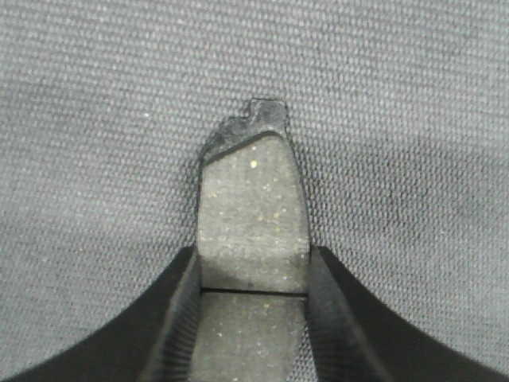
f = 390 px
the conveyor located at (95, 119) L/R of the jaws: Left
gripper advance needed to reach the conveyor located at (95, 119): 2 cm
